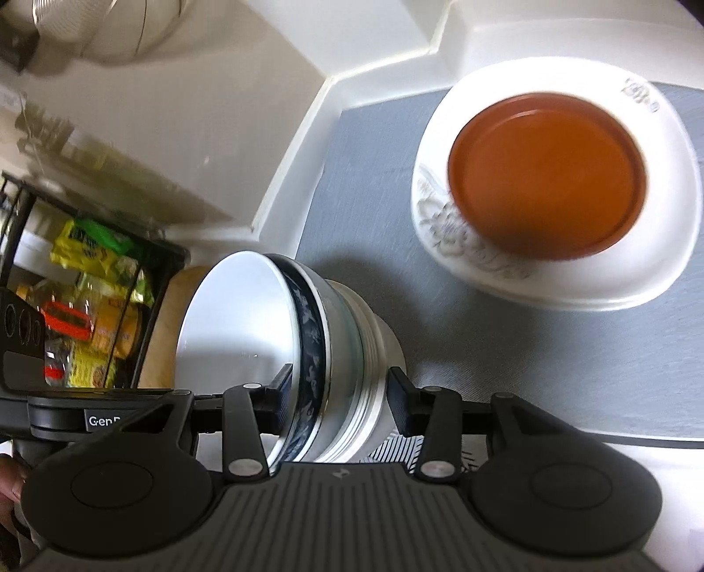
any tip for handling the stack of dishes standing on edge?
Grip gently, pull one out slowly
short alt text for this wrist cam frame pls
Gripper by stacked dishes on a kitchen counter
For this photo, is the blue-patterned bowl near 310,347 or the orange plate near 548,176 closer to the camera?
the blue-patterned bowl
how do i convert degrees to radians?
Multiply the degrees by pi and divide by 180.
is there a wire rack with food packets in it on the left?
Yes, a black one
